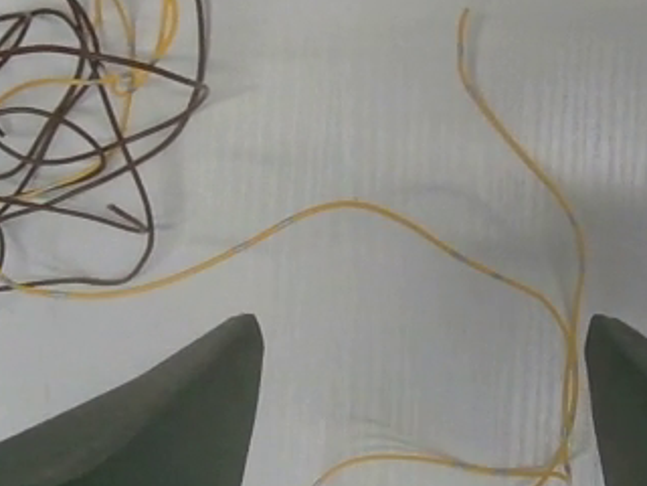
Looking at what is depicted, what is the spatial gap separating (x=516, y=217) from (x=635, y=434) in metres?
0.123

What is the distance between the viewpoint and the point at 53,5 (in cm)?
29.2

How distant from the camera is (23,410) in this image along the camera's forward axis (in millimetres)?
318

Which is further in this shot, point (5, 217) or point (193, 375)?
point (5, 217)

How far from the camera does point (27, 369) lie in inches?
12.40

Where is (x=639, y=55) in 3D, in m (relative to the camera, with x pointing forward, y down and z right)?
(0.208, -0.051, 0.087)

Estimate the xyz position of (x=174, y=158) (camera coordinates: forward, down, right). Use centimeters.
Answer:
(27.7, -2.8, -4.9)

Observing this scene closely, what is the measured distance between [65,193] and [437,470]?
0.162 m

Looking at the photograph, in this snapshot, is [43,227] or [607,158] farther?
[43,227]

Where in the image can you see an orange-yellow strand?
[532, 165]

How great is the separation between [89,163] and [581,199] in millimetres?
173

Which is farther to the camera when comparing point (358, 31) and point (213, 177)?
point (213, 177)

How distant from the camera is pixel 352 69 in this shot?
245 millimetres

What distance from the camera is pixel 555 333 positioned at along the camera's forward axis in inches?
8.88

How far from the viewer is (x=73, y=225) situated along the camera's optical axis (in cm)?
29.8

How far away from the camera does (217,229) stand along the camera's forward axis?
0.892 feet

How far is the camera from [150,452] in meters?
0.096

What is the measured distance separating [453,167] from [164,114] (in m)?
0.103
